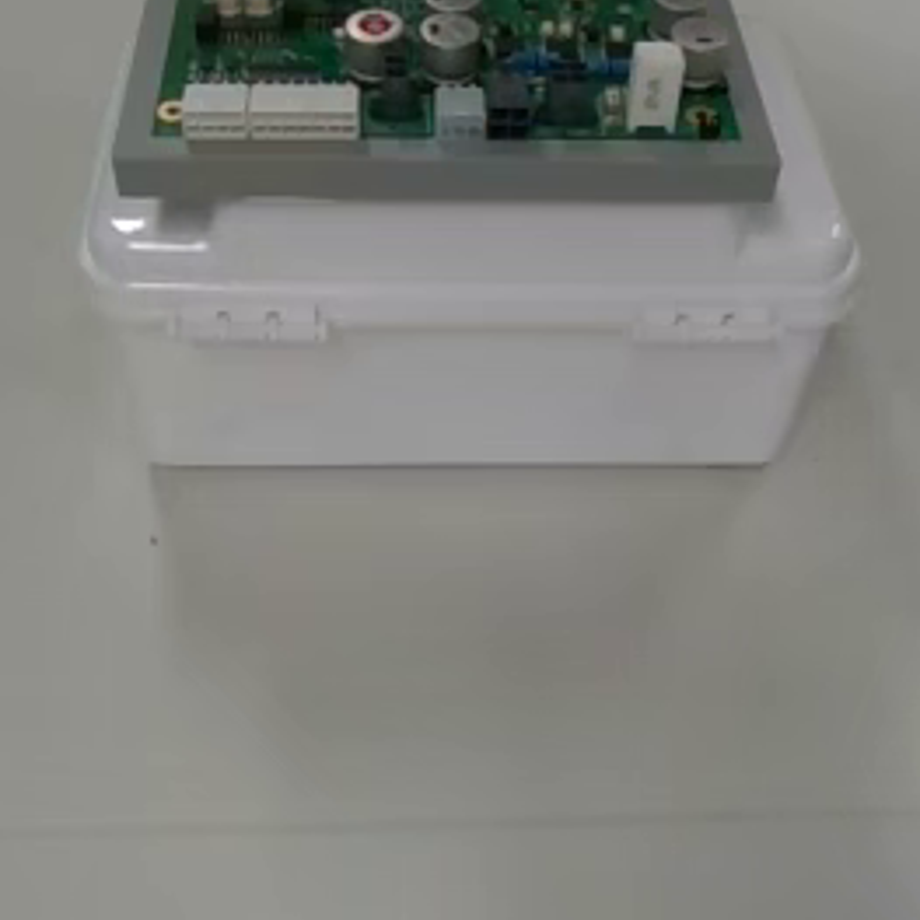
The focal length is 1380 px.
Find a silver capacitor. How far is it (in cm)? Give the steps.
Pixel: (442, 43)
Endpoints: (449, 15), (449, 82)
Size in pixels = 82 - 15 = 67 px
Actual size: about 2.1 cm
Distance = focal length * actual size / size in pixels = 1380 * 2.1 / 67 = 43.3 cm
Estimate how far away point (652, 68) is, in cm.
40.3
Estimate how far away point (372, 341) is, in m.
0.450
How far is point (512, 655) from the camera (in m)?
0.468
